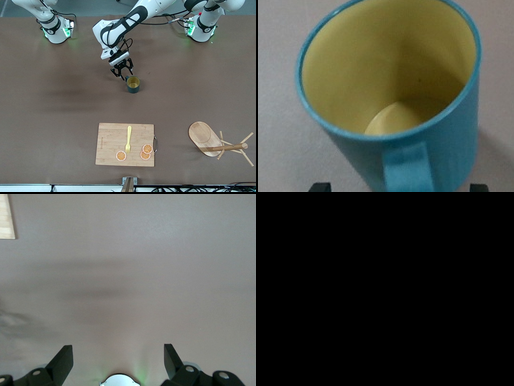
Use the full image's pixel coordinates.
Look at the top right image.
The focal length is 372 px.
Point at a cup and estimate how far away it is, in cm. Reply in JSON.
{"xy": [390, 81], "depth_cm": 23.0}
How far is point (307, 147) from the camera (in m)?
0.248
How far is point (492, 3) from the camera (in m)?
0.307
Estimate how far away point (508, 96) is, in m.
0.252
